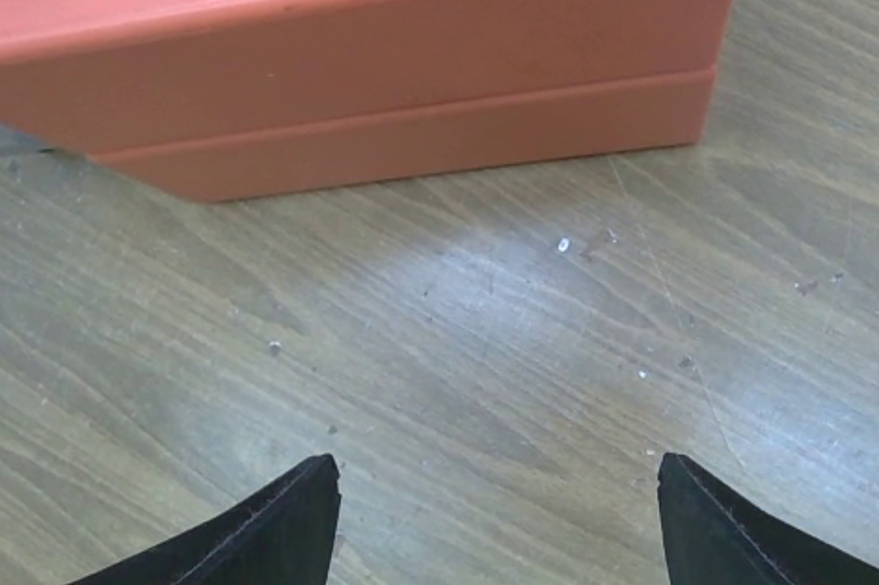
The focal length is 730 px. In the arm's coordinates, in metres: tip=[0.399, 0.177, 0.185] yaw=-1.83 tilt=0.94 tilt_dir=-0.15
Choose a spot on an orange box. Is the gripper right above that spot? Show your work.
Orange box: pixel (213, 60)
Going straight down, the gripper lands at: (574, 446)
Offset right in the image ≈ -0.087 m
Offset up in the image ≈ 0.113 m
Image right, in the arm's axes = (cos(yaw), sin(yaw)) = (cos(-1.83), sin(-1.83)) = (-0.256, -0.967)
Image up, in the arm's axes = (-sin(yaw), cos(yaw)) = (0.967, -0.256)
Move = offset right × image right + offset up × image up = -0.087 × (-0.256, -0.967) + 0.113 × (0.967, -0.256) = (0.132, 0.055) m
Target = tip + move = (0.399, 0.177) + (0.132, 0.055) = (0.531, 0.232) m
Length of the move = √(0.132² + 0.055²) = 0.143 m
Lined up (within 0.02 m)? 0.143 ≥ 0.02, so no
